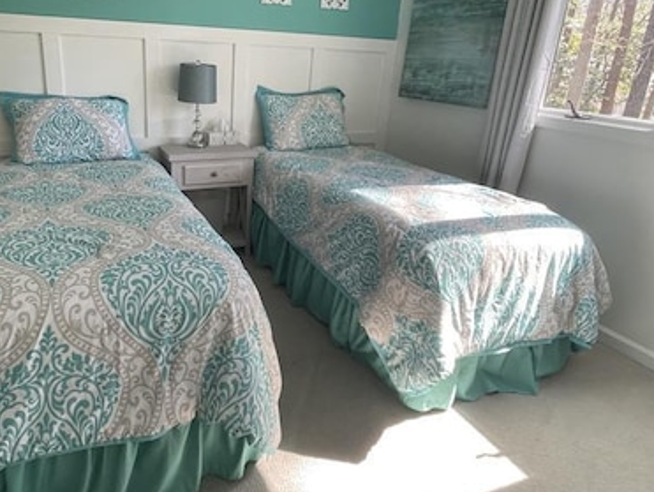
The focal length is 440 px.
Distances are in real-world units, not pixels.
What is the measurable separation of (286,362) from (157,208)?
0.92 meters

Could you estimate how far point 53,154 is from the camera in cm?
210

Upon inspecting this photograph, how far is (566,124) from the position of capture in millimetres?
2545

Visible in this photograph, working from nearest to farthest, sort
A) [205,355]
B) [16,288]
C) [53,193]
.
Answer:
[16,288]
[205,355]
[53,193]

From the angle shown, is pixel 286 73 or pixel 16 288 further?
pixel 286 73

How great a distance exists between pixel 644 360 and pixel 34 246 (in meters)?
2.66

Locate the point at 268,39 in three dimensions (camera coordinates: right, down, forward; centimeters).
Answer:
(-42, -142, 287)

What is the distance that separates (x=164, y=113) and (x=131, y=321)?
1996 mm

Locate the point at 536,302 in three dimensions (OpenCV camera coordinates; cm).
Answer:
(78, 20, 193)

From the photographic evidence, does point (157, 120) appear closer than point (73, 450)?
No

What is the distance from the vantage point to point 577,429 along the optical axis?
1.95 meters

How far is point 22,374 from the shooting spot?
3.28ft

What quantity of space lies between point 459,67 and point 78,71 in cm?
240

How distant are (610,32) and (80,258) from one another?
2.70 metres

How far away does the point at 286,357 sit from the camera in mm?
2093

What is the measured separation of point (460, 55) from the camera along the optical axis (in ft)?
9.63

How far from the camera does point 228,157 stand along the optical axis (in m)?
2.66

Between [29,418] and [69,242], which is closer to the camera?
[29,418]

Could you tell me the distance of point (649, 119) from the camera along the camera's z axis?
7.70 feet

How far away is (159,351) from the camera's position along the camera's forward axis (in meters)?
1.16

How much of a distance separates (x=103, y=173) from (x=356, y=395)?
1.54 metres

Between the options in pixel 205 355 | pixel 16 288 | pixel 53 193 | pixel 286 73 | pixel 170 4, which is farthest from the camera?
pixel 286 73

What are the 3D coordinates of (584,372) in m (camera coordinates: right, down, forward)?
(1.11, 0.55, 2.30)
